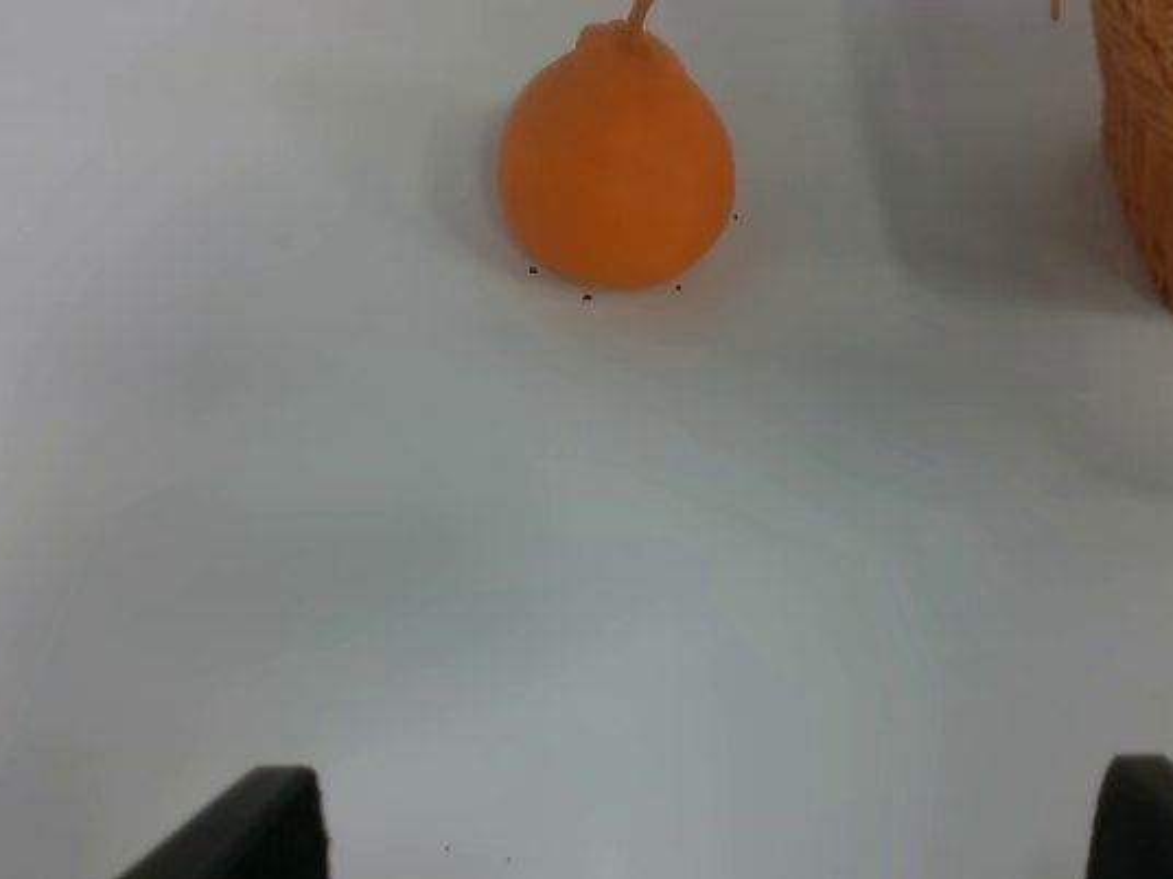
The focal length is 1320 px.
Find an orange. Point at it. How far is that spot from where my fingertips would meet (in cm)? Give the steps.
Where the fingertips would meet: at (713, 856), depth: about 12.4 cm
Orange: at (613, 160), depth: about 43.5 cm
Ahead = object depth - fingertip depth = 43.5 - 12.4 = 31.1 cm
Right of the fingertips: about -2.4 cm
Down from the fingertips: about -15.2 cm
Distance = sqrt(ahead^2 + right^2 + down^2) = sqrt(31.1^2 + (-2.4)^2 + (-15.2)^2) = 34.7 cm
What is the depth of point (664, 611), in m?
0.415
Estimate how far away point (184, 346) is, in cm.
46.1
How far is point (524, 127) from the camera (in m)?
0.454
